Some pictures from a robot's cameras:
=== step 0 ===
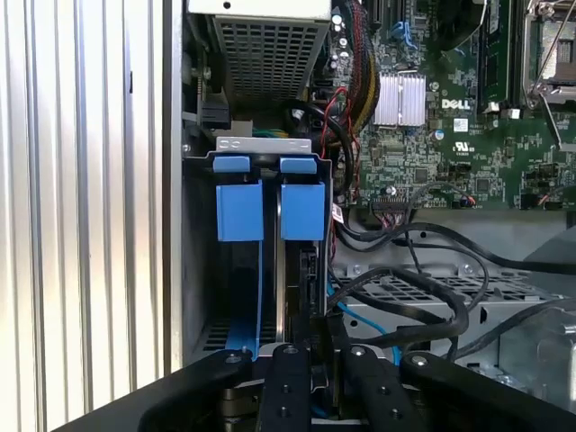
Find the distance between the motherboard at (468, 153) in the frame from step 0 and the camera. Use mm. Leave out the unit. 317
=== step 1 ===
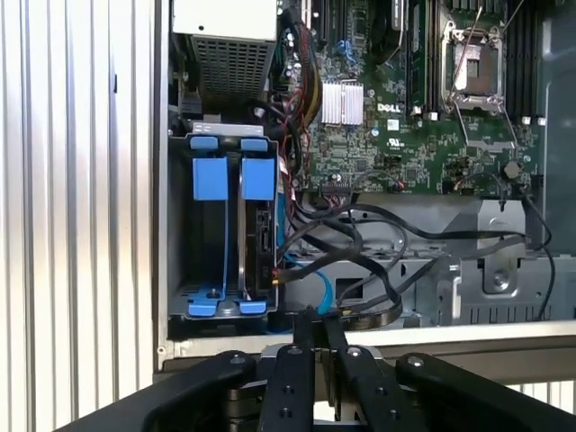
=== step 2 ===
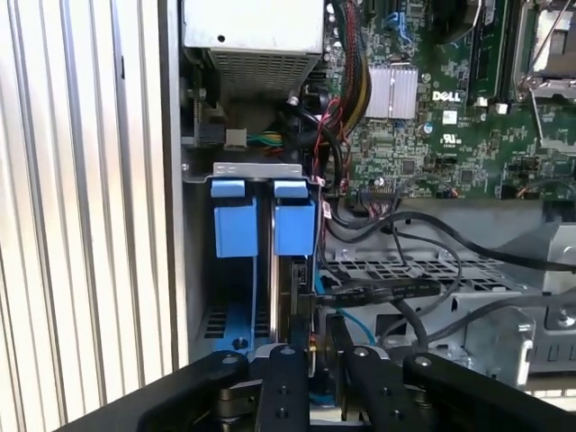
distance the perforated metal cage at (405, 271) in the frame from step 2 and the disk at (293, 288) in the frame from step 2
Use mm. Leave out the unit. 150
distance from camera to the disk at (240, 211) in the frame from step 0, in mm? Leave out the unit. 165
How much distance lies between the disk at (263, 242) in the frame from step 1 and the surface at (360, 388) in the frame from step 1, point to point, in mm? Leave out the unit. 148
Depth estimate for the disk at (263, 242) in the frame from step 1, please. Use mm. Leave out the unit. 235
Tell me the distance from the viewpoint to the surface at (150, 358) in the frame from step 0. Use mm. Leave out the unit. 310
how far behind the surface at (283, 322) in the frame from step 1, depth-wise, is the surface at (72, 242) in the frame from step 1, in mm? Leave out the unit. 118
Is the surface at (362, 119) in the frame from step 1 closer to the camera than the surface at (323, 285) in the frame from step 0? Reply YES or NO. NO
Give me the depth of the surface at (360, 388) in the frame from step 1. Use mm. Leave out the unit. 95
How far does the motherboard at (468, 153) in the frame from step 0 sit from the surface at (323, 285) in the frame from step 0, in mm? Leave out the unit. 221
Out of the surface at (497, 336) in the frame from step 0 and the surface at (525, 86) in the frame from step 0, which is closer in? surface at (497, 336) in the frame from step 0
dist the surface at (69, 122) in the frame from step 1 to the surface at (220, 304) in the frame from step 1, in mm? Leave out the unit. 252
